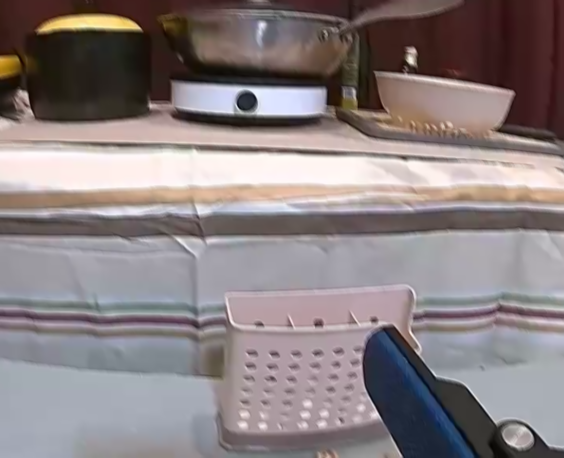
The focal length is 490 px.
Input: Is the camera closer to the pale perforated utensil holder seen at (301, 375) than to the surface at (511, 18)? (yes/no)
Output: yes
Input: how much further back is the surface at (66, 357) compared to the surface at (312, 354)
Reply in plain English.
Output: About 21.7 cm.
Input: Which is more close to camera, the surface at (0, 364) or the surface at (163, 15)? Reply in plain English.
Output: The surface at (0, 364) is closer.
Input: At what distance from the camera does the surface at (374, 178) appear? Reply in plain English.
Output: Its depth is about 62.0 cm.
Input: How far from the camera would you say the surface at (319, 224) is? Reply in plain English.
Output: That's 60.3 cm.
